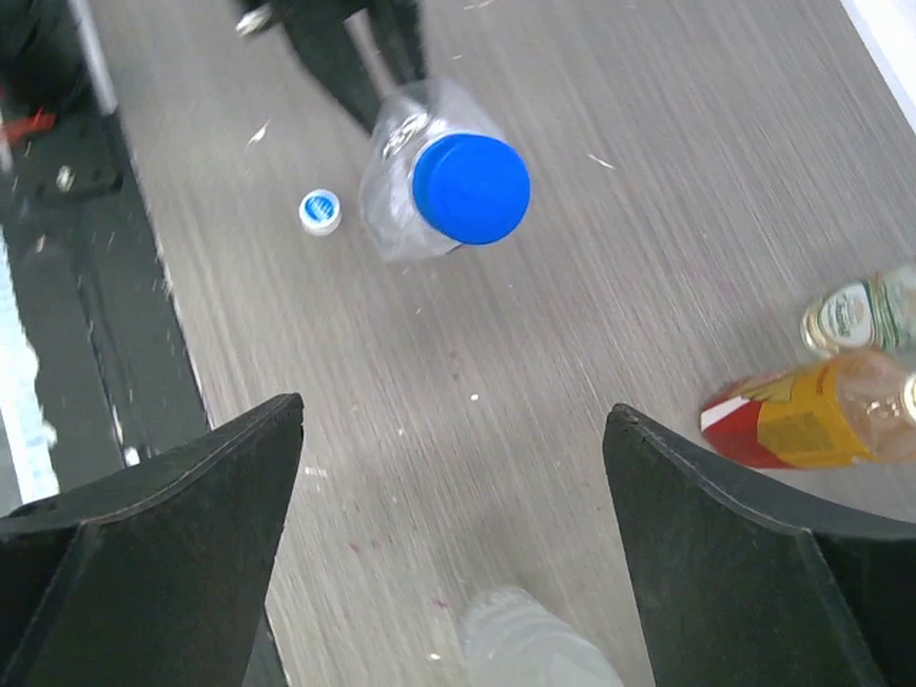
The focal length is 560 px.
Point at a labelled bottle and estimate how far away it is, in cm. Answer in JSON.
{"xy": [840, 411], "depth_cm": 31.9}
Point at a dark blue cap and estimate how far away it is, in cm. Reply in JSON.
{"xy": [473, 182], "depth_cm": 14.8}
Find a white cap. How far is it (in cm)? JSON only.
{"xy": [319, 208], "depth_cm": 43.6}
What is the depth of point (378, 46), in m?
0.216
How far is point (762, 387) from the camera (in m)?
0.385
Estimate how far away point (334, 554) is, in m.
0.395
